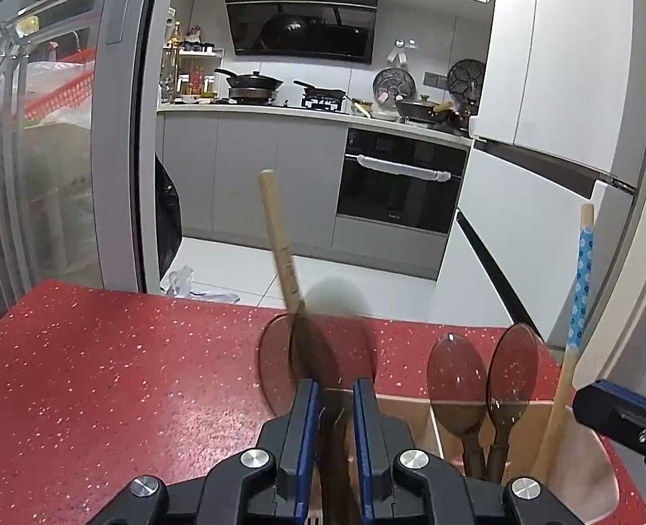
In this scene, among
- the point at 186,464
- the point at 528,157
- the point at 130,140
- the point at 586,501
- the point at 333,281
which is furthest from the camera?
the point at 333,281

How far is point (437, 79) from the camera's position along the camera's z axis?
6.349 feet

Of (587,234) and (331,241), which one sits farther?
(331,241)

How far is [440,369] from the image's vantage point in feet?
0.516

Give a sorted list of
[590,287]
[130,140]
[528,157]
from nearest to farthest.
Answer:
[130,140] → [590,287] → [528,157]

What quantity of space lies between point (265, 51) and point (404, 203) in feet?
4.304

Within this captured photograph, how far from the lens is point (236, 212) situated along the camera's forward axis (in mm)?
1944

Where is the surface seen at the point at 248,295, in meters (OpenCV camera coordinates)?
(-0.325, 0.141, 1.557)

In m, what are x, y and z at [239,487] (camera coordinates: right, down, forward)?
(-0.018, 0.047, 0.064)

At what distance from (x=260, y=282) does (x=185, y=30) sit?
1817mm

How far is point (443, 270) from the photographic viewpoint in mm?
1326

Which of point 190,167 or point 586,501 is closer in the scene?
point 586,501

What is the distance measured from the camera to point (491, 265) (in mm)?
815

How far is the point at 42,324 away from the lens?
0.352m

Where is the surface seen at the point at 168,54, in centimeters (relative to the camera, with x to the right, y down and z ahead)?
(-96.1, -131.7, 183.5)

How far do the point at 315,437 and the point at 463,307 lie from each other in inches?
38.89

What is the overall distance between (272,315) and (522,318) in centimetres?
45.4

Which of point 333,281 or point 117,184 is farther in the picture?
point 333,281

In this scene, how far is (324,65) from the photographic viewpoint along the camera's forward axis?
200.6 cm

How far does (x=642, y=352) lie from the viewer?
29.8 cm

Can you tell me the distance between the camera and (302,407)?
0.100 meters

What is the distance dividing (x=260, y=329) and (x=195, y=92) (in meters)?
2.166

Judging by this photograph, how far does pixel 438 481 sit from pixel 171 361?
33.5 cm
